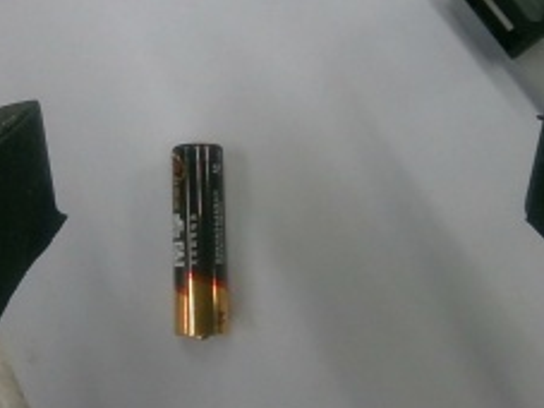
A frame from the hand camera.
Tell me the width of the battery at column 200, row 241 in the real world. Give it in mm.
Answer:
13 millimeters
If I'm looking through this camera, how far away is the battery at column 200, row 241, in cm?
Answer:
13 centimeters
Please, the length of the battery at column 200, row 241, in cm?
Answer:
5 centimeters
